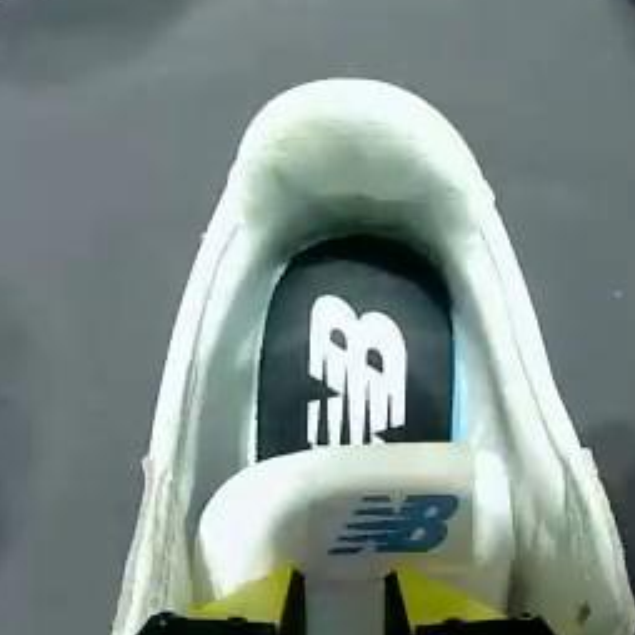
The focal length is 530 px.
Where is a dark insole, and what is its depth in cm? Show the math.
Location: (356, 353)
Edge pixels: (263, 348), (451, 348)
Apparent size = 451 − 263 = 188 px
Actual size ≈ 5.8 cm
Depth = focal length × actual size / apparent size = 530 × 5.8 / 188 = 16.4 cm
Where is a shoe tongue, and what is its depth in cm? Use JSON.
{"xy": [418, 491], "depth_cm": 11.6}
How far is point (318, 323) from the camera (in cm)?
16.4
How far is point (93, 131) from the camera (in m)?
0.23
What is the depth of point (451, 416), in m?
0.16
